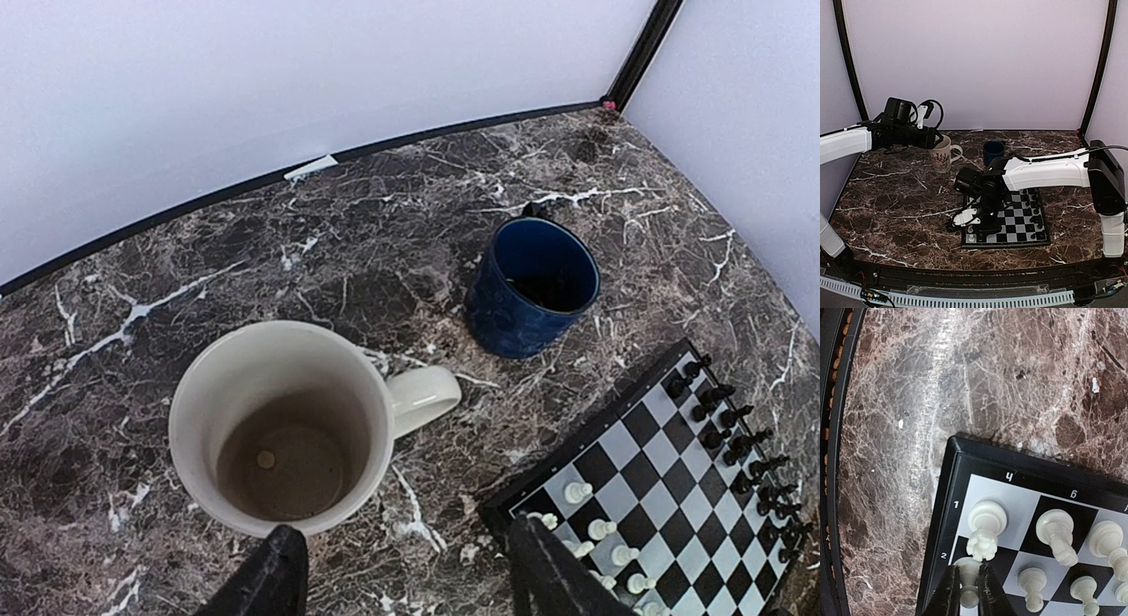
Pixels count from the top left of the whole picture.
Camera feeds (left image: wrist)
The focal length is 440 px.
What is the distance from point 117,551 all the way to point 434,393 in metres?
0.25

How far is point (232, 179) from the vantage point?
1.377 feet

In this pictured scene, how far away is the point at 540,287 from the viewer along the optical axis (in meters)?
0.37

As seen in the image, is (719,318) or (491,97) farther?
(491,97)

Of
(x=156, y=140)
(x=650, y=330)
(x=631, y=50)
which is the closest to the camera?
(x=156, y=140)

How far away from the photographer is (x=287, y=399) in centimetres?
25.2

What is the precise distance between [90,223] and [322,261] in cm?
23.8

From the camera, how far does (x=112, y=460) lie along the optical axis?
261 millimetres

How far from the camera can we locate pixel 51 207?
30.6 cm

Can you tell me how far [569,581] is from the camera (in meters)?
0.06

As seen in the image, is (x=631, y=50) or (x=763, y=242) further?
(x=631, y=50)

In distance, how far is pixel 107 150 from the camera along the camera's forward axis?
305mm

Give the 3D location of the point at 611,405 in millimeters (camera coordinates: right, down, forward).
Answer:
(178, 81, 337)

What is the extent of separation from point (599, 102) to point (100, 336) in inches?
31.79

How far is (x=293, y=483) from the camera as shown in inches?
10.67

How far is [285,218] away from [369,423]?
0.848 feet

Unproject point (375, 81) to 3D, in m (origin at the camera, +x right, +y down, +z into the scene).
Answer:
(-0.024, -0.239, 0.419)

